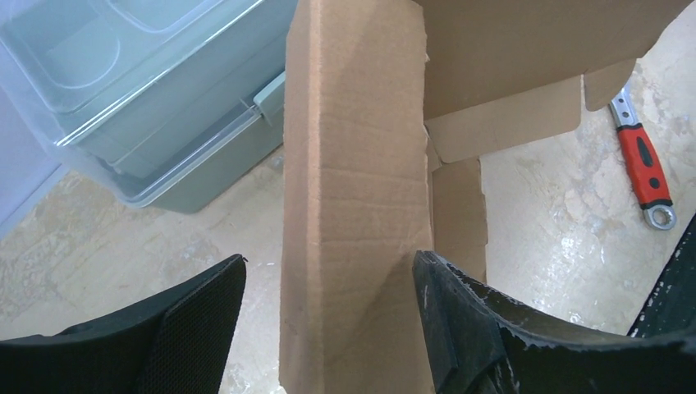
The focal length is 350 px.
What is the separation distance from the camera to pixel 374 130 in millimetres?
153

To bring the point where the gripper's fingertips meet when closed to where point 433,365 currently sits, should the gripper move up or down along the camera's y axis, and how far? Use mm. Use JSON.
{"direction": "down", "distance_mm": 37}

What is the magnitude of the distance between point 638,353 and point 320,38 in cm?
13.6

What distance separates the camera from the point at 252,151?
0.431 m

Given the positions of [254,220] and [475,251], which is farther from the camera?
[254,220]

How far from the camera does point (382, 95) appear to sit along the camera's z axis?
157mm

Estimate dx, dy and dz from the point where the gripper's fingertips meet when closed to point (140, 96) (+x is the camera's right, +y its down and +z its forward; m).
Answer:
(-0.168, -0.110, 0.141)

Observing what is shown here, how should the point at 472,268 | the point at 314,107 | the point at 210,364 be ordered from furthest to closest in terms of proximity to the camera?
the point at 472,268
the point at 314,107
the point at 210,364

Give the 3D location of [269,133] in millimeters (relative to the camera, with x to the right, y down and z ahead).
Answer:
(-101, -80, 425)

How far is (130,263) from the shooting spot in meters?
0.455

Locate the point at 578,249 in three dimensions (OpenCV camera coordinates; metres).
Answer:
(0.270, 0.059, 0.420)

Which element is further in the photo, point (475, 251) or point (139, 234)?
point (139, 234)

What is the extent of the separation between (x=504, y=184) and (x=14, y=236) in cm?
66.1

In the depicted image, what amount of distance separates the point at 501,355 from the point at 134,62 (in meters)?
0.324

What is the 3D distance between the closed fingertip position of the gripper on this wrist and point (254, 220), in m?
0.332

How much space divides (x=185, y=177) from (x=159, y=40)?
13.7 cm

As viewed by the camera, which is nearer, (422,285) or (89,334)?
(89,334)

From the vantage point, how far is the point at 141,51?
28.1 centimetres

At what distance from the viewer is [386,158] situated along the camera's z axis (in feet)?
0.511

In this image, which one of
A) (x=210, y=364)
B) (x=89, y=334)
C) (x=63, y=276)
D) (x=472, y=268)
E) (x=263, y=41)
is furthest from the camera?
(x=63, y=276)

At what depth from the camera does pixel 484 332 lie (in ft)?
0.267

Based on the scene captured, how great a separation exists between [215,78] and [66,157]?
0.457ft

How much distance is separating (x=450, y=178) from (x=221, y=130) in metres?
0.275

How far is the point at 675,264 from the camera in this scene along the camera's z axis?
40.5 cm

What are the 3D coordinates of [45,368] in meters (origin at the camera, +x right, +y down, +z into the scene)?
(-0.044, 0.024, 0.050)

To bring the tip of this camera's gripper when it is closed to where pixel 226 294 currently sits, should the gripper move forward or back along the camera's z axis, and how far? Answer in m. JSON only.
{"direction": "back", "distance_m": 0.027}

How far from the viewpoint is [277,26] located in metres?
0.333
